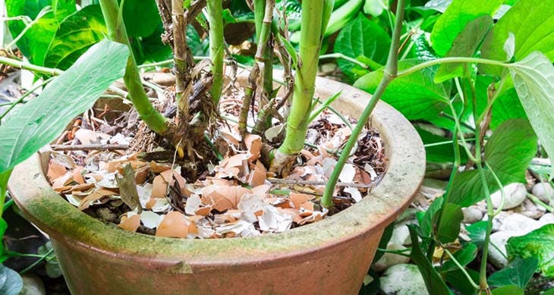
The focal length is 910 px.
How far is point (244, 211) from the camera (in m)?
0.82
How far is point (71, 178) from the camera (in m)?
0.85
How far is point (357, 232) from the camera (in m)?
0.76
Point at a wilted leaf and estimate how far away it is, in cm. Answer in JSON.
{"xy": [129, 189], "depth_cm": 80.0}
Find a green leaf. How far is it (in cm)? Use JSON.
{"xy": [410, 92], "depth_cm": 93.8}
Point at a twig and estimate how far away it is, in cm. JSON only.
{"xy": [317, 183], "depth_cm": 86.0}
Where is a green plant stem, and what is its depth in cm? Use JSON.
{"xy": [449, 61], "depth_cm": 76.0}
